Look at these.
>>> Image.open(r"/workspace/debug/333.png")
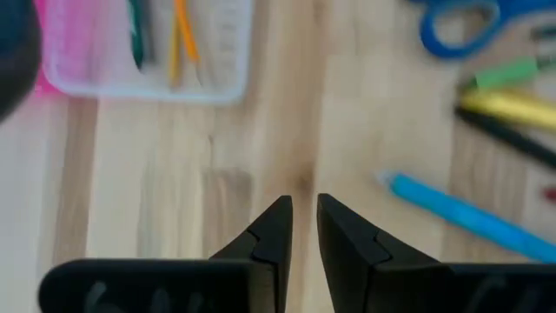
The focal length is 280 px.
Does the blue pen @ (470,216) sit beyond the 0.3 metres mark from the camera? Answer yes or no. no
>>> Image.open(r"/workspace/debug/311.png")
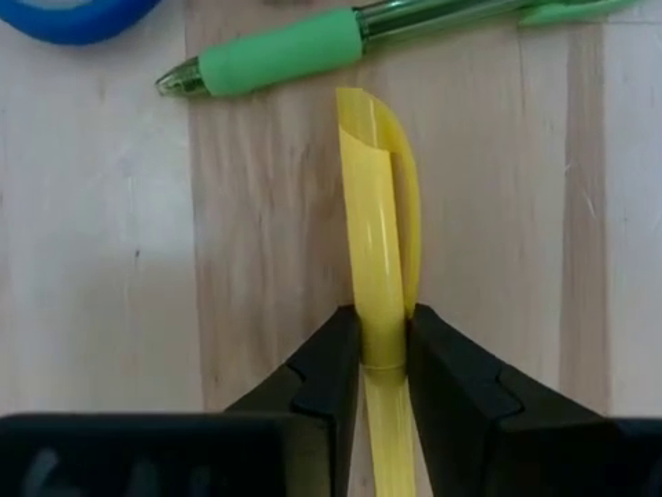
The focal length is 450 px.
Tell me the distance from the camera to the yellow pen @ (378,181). roughly 0.086 metres
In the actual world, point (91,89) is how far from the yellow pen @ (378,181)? roughly 0.054 metres
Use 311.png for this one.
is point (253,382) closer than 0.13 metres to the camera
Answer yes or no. yes
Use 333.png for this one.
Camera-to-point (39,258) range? roughly 0.226 metres
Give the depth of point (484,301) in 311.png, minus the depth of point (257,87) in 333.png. -0.114 metres
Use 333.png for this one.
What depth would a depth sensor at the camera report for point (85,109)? roughly 0.221 metres
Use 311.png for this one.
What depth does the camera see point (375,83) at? roughly 0.085 metres
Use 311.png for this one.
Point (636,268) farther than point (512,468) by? roughly 0.034 metres
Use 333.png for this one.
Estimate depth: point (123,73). roughly 0.208 metres
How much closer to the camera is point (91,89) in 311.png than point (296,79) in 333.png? 0.119 metres
